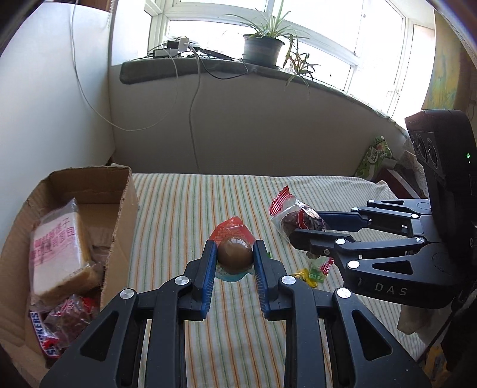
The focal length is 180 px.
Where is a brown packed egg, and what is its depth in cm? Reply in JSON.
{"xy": [234, 253], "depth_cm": 11.3}
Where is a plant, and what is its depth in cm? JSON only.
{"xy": [262, 48], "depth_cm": 44.5}
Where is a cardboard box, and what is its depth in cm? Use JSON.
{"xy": [119, 215], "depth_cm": 14.6}
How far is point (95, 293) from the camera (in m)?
0.130
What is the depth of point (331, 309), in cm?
6.1
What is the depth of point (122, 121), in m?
0.499
